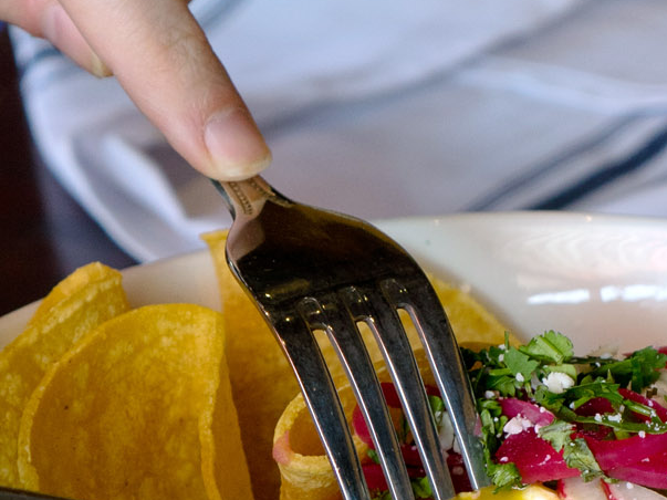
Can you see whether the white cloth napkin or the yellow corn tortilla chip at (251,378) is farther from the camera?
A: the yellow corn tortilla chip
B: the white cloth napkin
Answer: B: the white cloth napkin
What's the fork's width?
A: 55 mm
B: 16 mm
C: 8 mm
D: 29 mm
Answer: D: 29 mm
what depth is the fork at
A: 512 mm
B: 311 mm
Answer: A: 512 mm
